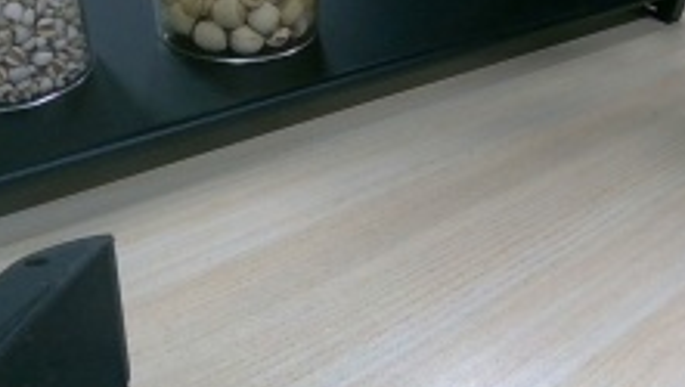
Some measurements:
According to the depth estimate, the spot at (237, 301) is 16.6 centimetres from the camera.
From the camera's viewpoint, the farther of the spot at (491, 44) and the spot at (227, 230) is the spot at (491, 44).
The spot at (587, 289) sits 17.3 centimetres from the camera.
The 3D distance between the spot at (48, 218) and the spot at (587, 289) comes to 14.7 centimetres.
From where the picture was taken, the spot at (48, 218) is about 18.9 centimetres away.
